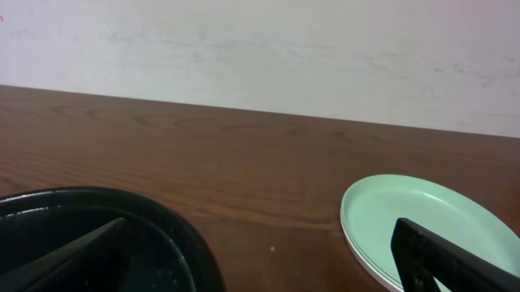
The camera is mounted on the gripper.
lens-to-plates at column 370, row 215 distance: 0.334m.
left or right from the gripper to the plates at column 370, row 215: Right.
